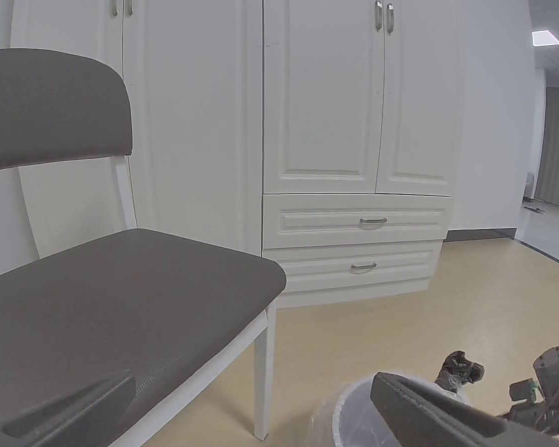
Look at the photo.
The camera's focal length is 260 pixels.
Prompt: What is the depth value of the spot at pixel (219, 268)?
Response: About 13.3 in.

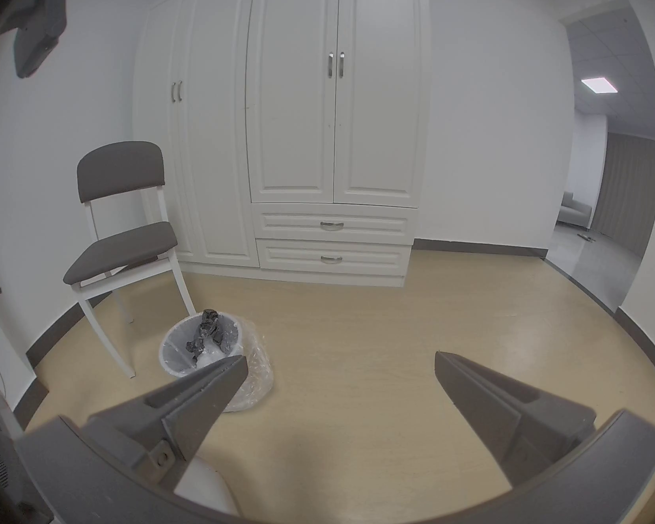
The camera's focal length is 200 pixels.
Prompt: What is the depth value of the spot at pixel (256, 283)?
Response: About 44.7 in.

